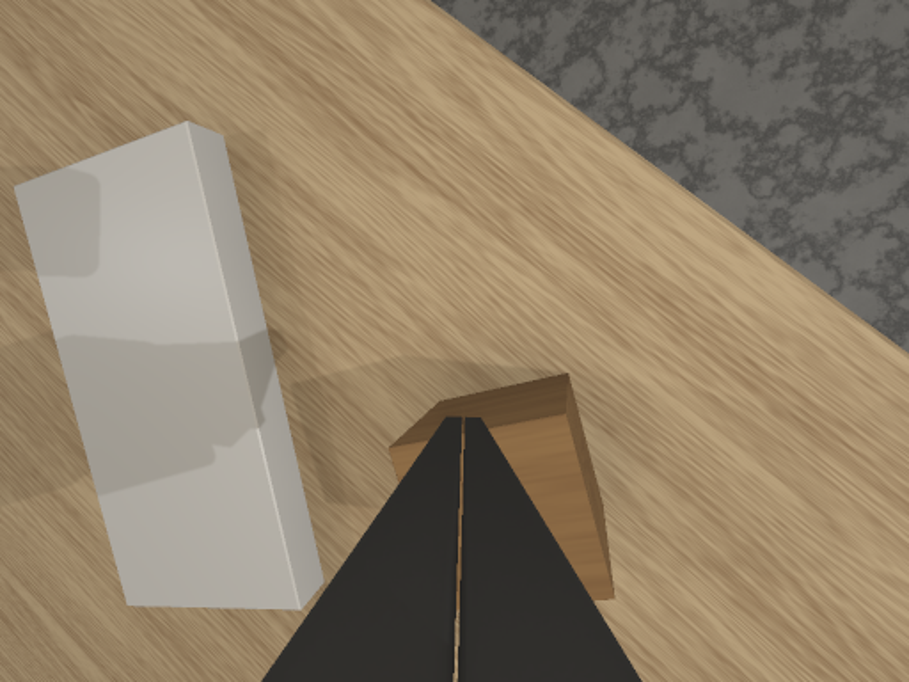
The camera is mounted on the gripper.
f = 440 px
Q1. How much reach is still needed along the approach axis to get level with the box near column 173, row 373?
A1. roughly 87 mm

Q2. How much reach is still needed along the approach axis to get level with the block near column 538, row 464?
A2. roughly 14 mm

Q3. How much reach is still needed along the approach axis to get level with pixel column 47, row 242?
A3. roughly 125 mm

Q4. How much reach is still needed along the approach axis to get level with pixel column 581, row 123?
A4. roughly 108 mm

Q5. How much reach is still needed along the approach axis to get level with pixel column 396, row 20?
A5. roughly 141 mm

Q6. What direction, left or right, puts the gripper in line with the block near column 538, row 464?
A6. right

